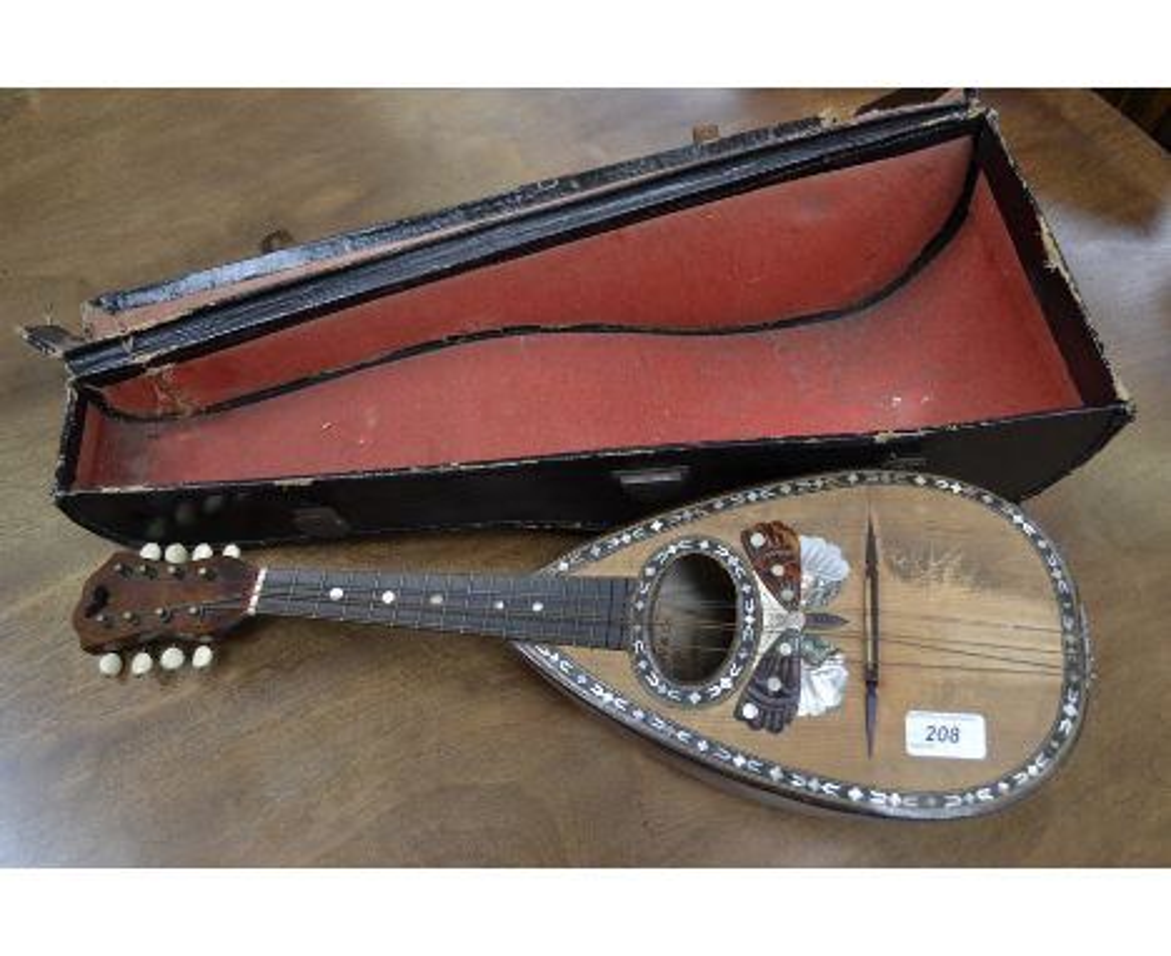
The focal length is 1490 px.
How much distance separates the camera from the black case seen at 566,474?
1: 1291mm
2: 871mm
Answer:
2
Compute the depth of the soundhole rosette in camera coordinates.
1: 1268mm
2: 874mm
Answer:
2
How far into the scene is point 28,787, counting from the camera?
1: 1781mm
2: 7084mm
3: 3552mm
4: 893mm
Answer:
4
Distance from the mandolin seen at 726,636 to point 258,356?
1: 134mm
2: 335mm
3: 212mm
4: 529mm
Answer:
2
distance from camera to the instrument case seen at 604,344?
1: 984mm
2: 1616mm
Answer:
1
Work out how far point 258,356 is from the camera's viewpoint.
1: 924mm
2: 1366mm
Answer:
1
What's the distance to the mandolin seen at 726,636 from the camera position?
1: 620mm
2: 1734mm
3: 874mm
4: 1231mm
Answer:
3
